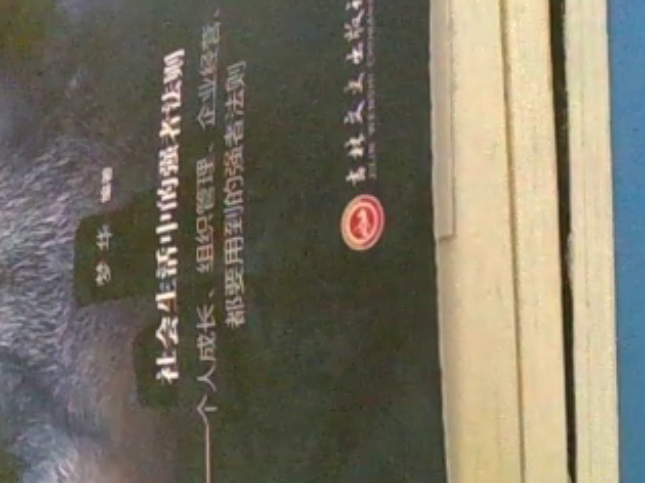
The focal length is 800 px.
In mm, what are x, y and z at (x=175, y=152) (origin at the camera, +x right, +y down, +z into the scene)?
(-20, -12, 114)

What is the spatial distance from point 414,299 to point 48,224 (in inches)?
2.82

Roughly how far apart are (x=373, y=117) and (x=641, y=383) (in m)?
0.054

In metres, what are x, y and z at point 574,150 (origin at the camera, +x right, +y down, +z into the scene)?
(0.034, -0.012, 0.107)

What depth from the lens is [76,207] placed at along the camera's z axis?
0.128 metres

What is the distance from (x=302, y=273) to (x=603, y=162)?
50 millimetres

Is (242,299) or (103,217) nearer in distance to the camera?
(242,299)

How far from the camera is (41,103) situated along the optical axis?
0.138 metres

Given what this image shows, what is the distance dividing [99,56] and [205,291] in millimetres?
46

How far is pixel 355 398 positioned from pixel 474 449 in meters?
0.015

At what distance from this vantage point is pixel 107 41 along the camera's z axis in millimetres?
128

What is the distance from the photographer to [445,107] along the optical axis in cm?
8.6

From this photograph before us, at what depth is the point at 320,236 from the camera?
0.312ft

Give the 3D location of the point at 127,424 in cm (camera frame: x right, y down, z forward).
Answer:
(-2.7, 2.6, 11.3)

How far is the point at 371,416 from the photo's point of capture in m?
0.087

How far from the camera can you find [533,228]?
0.316 ft

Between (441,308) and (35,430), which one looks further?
(35,430)

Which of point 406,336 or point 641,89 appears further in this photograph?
point 641,89

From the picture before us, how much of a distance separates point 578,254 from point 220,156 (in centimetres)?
4.9

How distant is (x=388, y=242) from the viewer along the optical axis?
0.290 feet

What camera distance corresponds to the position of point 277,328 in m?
0.097
